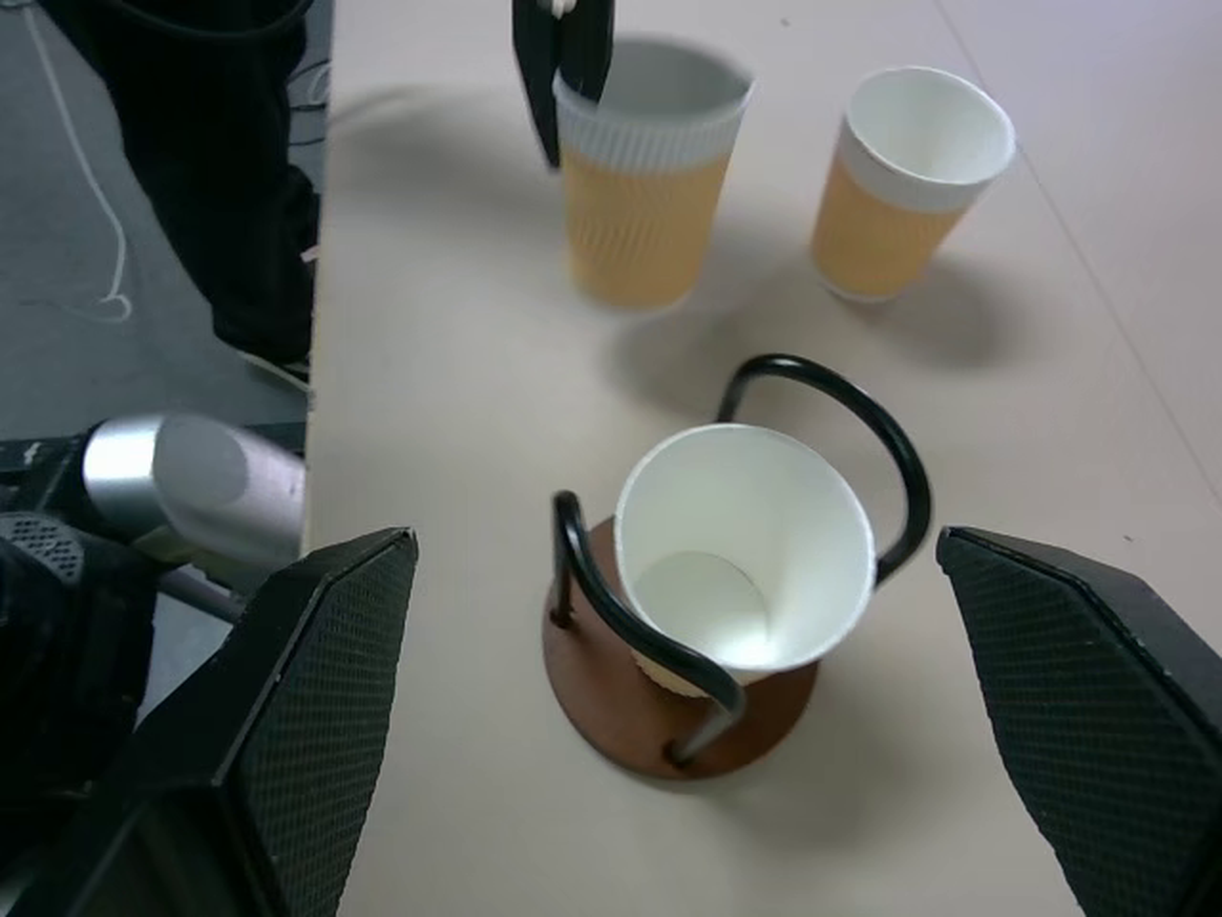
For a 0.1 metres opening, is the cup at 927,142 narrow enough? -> yep
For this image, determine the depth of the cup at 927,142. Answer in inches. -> 13.3
